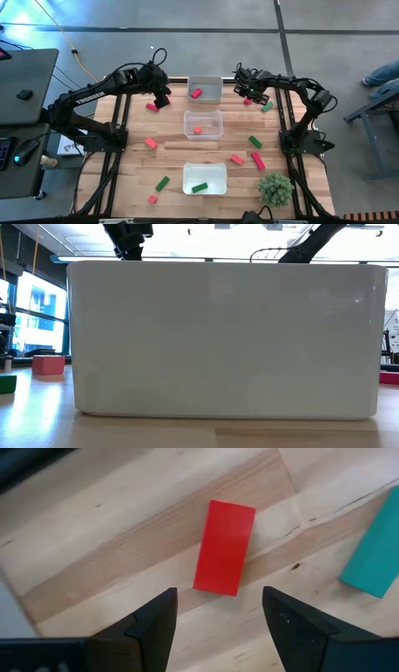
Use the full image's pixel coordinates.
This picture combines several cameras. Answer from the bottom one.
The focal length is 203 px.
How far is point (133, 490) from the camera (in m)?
0.15
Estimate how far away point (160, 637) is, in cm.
7.6
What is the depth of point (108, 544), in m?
0.16
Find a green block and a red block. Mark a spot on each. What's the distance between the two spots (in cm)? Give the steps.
Green block: at (378, 563), depth ~ 14.0 cm
Red block: at (225, 547), depth ~ 13.5 cm
Offset across the image ~ 10.8 cm
Depth offset = 14.0 - 13.5 = 0.5 cm
Total distance = sqrt(offset across the image**2 + depth offset**2) = sqrt(10.8**2 + 0.5**2) = 10.8 cm
